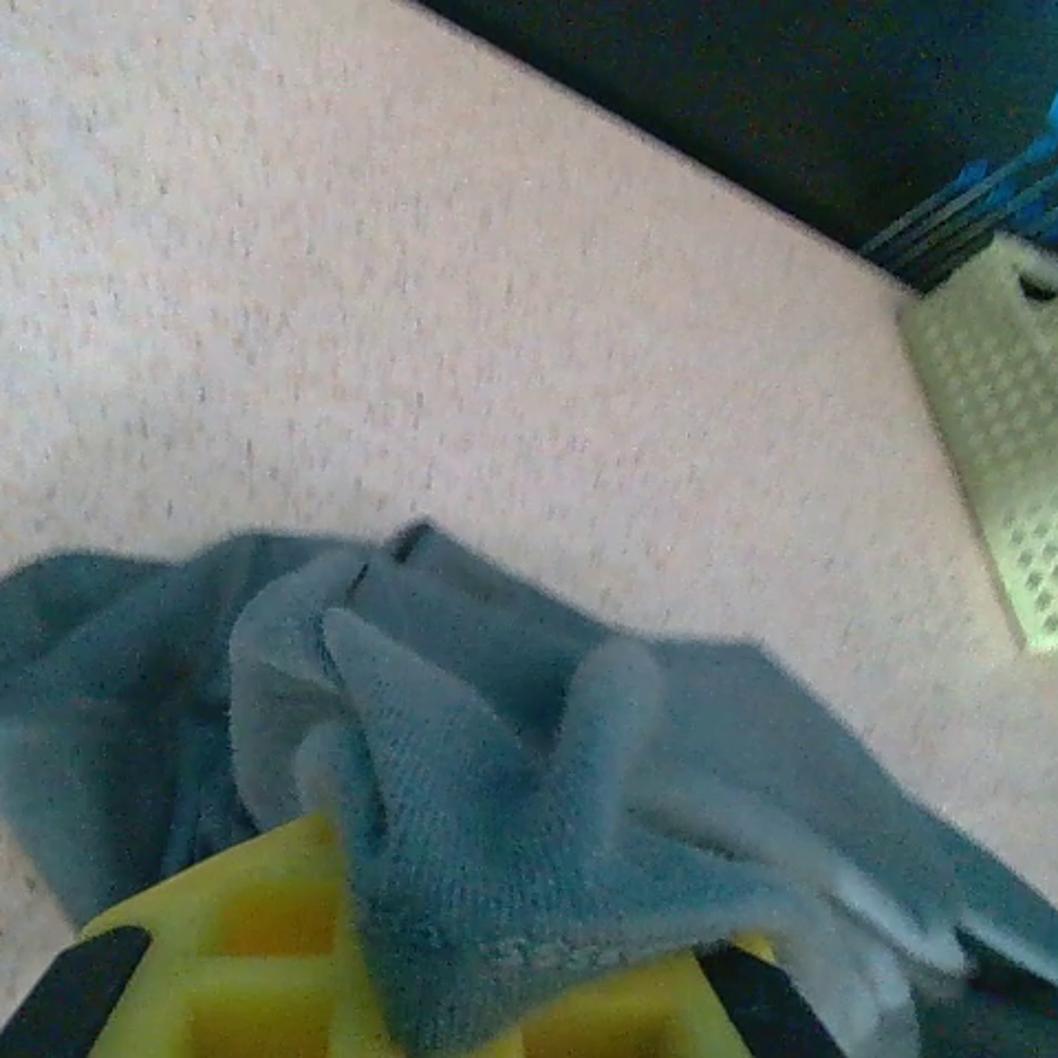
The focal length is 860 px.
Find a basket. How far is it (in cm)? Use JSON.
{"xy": [1008, 340], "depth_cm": 58.1}
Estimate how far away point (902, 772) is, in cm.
45.5
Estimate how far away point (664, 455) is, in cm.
45.3
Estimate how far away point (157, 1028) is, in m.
0.054
